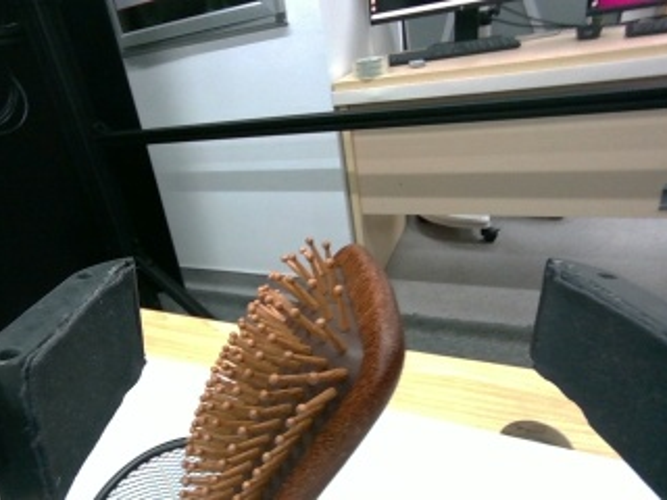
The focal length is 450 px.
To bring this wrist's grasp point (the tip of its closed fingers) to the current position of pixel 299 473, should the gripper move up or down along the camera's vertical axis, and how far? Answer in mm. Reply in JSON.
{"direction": "down", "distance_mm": 60}

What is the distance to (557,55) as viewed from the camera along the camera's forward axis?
44.63 inches

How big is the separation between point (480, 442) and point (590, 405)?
0.895 ft

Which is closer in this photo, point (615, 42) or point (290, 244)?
point (615, 42)

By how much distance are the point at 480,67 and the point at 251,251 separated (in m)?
0.97

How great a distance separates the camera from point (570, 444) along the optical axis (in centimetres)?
34.1

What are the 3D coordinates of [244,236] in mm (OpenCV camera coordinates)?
(-330, -50, 1654)

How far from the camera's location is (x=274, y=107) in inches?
53.32

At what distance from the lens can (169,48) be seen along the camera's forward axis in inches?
54.47

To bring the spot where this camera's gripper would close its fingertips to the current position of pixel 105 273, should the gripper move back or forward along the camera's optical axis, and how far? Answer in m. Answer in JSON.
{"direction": "back", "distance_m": 0.029}

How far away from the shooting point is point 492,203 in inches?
52.51

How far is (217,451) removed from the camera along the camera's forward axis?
0.494ft

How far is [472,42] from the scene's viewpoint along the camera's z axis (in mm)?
1483

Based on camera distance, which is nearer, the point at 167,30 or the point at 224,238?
the point at 167,30

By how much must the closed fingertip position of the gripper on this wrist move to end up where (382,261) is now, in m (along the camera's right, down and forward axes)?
(0.183, 0.038, 1.644)

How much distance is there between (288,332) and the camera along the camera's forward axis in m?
0.14

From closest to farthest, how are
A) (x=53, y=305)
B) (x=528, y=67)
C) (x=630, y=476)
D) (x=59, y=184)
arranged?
(x=53, y=305), (x=630, y=476), (x=528, y=67), (x=59, y=184)

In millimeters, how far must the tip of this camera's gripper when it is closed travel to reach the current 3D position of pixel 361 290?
36

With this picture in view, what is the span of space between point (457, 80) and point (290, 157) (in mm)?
550

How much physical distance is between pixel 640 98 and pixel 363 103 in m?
0.63

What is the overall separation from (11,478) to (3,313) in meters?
1.53

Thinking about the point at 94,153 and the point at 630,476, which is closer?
the point at 630,476

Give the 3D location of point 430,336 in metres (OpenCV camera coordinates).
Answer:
(0.293, 0.265, 1.418)

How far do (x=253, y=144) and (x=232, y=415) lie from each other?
1388 mm

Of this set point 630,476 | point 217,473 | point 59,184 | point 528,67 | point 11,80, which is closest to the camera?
point 217,473

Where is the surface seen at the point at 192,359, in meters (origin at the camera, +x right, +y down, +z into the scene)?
(-0.153, 0.119, 0.479)

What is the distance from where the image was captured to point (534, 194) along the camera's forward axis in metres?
1.28
